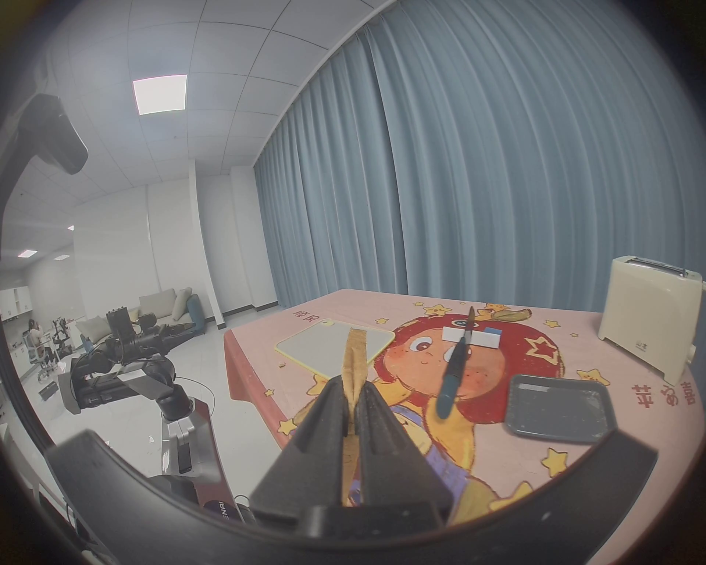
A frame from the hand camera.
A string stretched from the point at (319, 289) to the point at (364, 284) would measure 0.79 metres.
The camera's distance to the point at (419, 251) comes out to 1.13 metres.
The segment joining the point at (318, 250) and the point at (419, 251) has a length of 1.20 metres.
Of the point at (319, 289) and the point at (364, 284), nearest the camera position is the point at (364, 284).
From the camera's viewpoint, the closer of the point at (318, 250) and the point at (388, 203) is the point at (388, 203).
